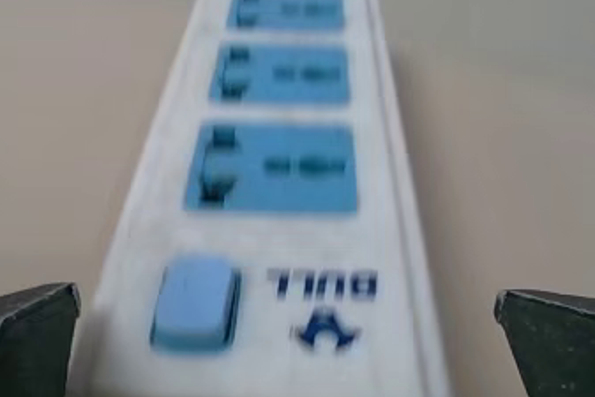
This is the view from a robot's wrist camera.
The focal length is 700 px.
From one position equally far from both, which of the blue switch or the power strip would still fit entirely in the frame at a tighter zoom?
the blue switch
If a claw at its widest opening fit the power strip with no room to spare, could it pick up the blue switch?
yes
